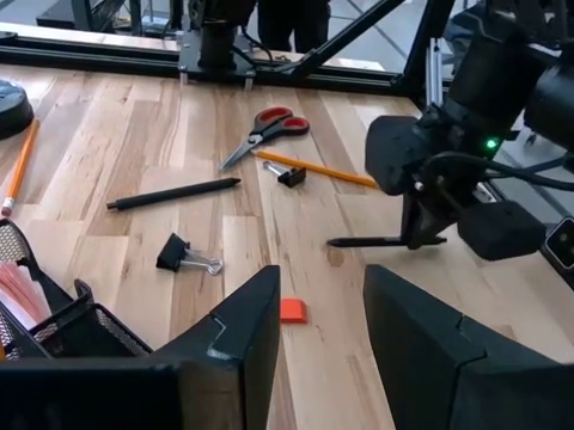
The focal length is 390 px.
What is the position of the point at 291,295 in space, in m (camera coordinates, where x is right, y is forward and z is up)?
(0.004, 0.351, -0.073)

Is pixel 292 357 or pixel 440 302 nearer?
pixel 440 302

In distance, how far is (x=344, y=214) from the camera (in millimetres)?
448

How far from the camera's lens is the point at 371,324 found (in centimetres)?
9.8

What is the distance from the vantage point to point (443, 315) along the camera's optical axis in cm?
7.3

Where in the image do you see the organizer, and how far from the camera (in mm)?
(89, 335), 267 mm

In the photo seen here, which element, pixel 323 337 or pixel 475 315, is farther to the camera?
pixel 475 315

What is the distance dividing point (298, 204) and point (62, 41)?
0.527 metres

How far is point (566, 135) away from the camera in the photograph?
0.858 ft

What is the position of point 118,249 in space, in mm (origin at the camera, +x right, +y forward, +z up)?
(-156, 363, -32)

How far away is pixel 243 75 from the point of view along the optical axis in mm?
658

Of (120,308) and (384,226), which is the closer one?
(120,308)

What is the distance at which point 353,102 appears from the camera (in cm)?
69.0

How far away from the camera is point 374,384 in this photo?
0.981ft

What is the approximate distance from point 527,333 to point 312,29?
524mm

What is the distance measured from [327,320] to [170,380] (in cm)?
31.5

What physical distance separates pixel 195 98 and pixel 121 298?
38.5 centimetres

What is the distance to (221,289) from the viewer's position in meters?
0.345

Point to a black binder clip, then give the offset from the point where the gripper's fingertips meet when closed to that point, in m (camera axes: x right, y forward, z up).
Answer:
(175, 253), offset (-0.114, 0.247, -0.016)
